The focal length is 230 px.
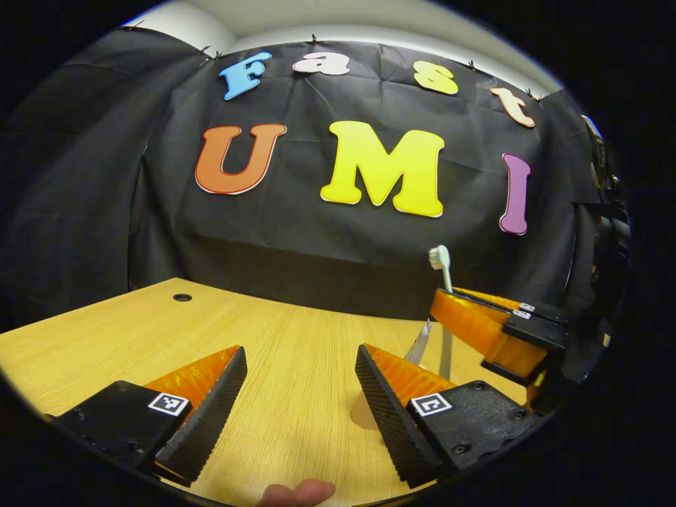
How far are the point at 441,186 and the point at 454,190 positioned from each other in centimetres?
4.6

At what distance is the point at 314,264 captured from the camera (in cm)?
60.4

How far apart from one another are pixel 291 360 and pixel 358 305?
332mm

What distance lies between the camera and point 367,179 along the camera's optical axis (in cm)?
59.2

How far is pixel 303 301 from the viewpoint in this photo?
61.6 cm

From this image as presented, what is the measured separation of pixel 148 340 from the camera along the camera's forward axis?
0.242 meters

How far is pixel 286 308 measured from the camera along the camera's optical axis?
0.565 metres

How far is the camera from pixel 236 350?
12.7 cm

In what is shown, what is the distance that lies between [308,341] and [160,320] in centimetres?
29.7

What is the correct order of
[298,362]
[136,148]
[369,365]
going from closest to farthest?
[369,365] < [298,362] < [136,148]

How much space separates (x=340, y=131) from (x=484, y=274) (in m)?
0.662

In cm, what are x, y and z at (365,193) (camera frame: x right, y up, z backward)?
(8.0, 18.5, -59.8)

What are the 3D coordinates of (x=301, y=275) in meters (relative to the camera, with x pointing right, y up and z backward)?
(-0.100, -0.069, -0.607)

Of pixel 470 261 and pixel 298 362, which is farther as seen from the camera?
pixel 470 261

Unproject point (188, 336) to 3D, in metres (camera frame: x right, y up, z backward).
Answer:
(-0.254, -0.164, -0.302)

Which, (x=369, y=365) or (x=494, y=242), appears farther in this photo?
(x=494, y=242)

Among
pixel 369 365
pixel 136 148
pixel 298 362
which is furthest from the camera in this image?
pixel 136 148

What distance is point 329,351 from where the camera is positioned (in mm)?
377

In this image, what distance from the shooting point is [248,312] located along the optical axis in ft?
1.564

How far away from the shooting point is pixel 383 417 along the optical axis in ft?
0.256

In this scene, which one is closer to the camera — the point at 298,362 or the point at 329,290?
the point at 298,362

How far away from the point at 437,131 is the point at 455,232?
370 millimetres

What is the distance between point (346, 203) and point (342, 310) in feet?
1.118
